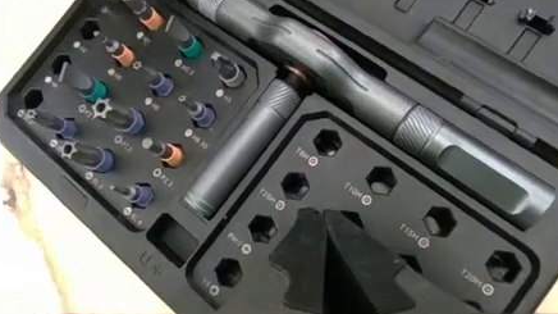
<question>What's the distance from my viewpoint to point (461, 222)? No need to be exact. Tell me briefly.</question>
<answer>About 10 cm.</answer>
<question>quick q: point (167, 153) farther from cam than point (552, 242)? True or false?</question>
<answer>true</answer>
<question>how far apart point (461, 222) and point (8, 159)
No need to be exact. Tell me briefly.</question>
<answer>Roughly 16 cm in a straight line.</answer>
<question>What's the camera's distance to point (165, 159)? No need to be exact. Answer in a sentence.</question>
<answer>The camera is 12 cm from point (165, 159).</answer>
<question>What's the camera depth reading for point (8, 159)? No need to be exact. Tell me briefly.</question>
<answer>16 cm.</answer>
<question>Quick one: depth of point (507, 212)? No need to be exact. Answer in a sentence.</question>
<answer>Point (507, 212) sits about 10 cm away.</answer>
